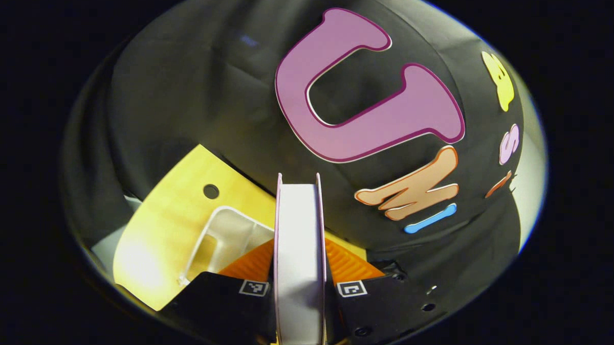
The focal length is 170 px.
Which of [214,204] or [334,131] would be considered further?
[214,204]

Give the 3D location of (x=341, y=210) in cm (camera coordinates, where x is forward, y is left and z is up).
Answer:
(54.3, -12.0, -14.8)

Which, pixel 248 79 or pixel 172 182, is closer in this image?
pixel 248 79

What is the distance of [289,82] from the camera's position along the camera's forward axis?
0.854 feet

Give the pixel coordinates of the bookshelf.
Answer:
(220, 235)

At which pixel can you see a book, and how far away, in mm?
[301,249], 105 mm

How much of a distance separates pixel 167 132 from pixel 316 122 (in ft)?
1.38

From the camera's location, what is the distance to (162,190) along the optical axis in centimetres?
32.8

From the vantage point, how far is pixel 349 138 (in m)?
0.26

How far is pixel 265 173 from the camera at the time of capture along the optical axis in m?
0.46

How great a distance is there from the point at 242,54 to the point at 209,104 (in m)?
0.16

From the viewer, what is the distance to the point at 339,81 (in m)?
0.25

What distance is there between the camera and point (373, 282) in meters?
0.06

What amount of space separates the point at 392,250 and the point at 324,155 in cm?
98.4

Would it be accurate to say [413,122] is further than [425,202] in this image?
No

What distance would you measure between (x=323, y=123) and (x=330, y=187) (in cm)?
24.1

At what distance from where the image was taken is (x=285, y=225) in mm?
118

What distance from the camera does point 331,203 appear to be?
20.67 inches

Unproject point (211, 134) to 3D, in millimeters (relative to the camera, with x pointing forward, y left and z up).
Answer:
(370, 252, 115)
